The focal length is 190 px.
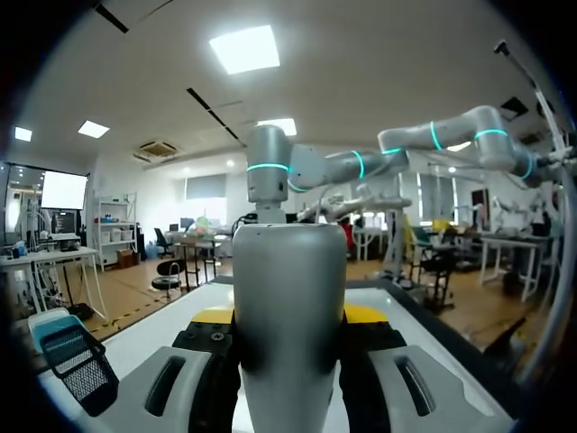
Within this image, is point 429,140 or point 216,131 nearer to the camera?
point 429,140

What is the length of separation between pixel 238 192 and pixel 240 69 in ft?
12.811

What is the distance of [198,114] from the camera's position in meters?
2.325

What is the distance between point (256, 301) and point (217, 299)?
1.573ft

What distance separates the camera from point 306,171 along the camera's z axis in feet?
1.554

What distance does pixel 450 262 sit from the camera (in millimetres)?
1708

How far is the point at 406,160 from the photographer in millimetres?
594

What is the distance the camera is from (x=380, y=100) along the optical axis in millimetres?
2078

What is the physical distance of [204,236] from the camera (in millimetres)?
2080

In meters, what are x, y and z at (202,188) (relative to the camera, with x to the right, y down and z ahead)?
(-2.703, -1.025, 5.186)

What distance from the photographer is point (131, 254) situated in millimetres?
3102

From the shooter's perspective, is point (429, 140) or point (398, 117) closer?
point (429, 140)

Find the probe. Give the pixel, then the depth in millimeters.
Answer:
(288, 306), 68 millimeters

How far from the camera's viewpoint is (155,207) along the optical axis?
14.807 feet

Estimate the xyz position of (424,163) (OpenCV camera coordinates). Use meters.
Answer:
(3.348, -1.524, 3.877)

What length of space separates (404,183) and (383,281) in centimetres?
519.0

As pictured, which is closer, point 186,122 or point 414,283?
point 414,283

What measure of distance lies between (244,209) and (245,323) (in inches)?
208.27
